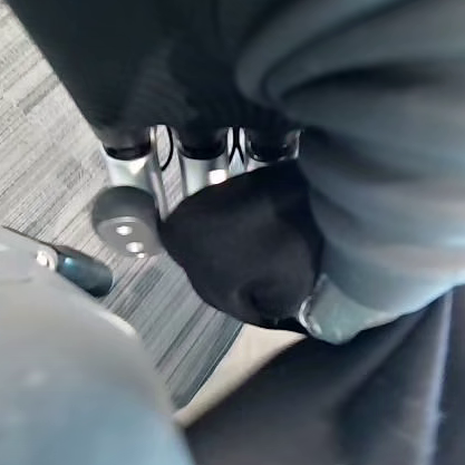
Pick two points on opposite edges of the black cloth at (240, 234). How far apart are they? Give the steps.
Physical size ≈ 5.1 cm
Opposite edges: (225, 181), (267, 328)
Size in pixels = √((267 − 225)² + (328 − 181)²) = 153 px
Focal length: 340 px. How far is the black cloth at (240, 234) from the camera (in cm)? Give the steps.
Depth = focal length × physical size / size in pixels = 340 × 5.1 / 153 = 11.3 cm
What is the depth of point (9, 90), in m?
0.659
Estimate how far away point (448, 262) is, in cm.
7.3
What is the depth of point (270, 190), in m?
0.100
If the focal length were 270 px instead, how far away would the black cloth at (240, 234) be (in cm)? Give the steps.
Depth = focal length × physical size / size in pixels = 270 × 5.1 / 153 = 9.0 cm
